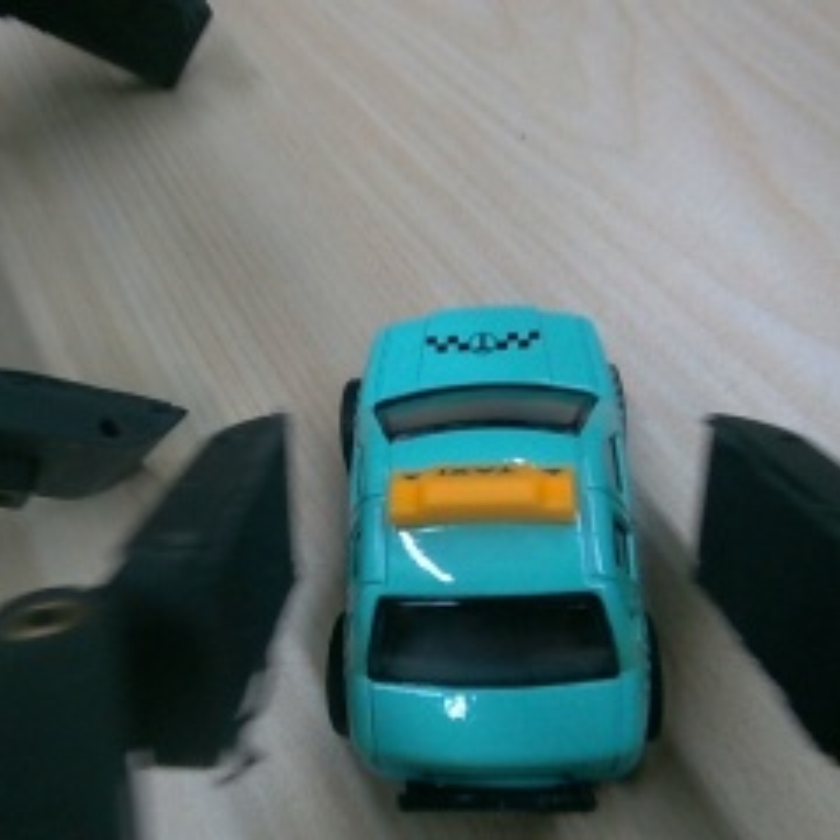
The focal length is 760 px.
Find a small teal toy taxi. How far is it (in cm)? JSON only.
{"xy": [491, 663], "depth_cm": 8.2}
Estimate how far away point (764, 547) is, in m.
0.08
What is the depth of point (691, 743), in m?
0.10
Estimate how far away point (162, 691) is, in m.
0.07
